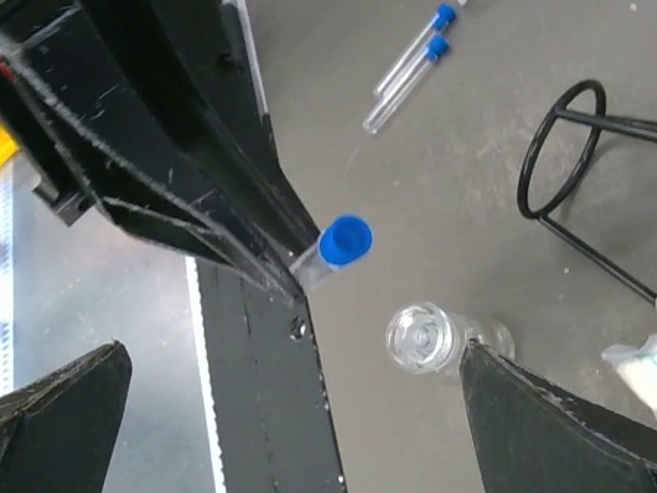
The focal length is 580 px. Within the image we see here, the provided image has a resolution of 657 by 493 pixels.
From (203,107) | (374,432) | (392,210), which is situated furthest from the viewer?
(392,210)

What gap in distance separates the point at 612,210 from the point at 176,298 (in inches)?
15.16

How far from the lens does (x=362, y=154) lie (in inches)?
18.40

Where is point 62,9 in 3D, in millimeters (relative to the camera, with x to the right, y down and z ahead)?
(-64, -57, 139)

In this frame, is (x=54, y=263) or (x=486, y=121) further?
(x=54, y=263)

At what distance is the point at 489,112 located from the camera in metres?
0.410

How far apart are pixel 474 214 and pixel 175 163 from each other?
0.883 feet

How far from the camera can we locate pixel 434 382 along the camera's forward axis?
0.386 meters

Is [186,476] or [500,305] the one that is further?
[186,476]

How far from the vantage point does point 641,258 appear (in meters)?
0.332

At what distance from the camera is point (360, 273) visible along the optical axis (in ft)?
1.453

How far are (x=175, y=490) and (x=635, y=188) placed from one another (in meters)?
0.434

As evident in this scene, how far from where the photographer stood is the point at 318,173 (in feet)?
1.609

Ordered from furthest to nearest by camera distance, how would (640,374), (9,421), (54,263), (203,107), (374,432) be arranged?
1. (54,263)
2. (374,432)
3. (640,374)
4. (203,107)
5. (9,421)

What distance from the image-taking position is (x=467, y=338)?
32.0 centimetres

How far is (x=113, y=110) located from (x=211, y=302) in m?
0.381

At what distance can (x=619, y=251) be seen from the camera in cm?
33.9

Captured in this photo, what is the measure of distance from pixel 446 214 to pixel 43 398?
1.123 feet

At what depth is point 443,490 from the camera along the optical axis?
365mm

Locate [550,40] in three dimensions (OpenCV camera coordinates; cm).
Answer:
(14.9, -13.8, 39.6)

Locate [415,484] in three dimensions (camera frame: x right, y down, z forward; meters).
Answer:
(0.058, 0.159, 0.376)

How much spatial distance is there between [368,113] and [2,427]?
41.6 centimetres

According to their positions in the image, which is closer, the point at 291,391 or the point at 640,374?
the point at 640,374
